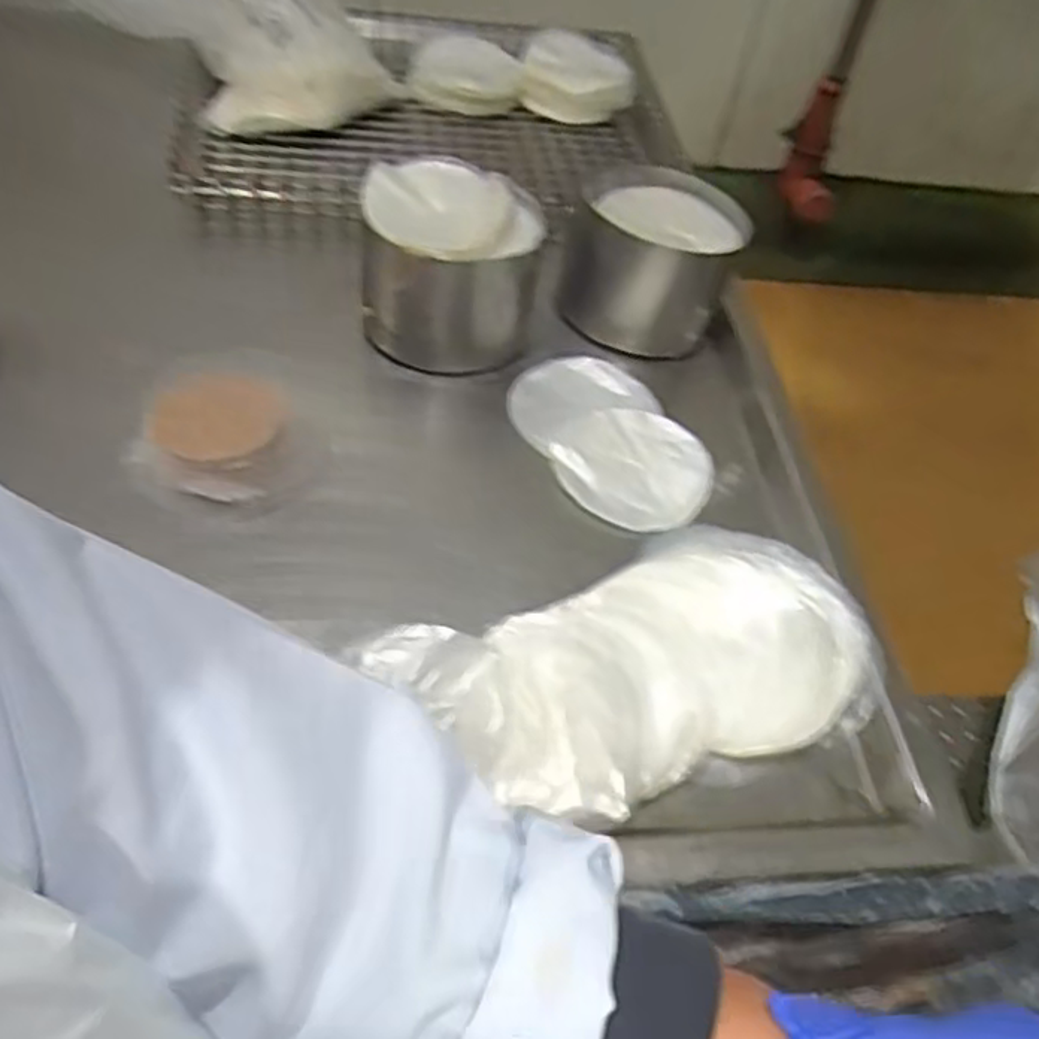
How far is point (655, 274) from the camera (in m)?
0.732
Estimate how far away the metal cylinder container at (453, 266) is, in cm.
71.6
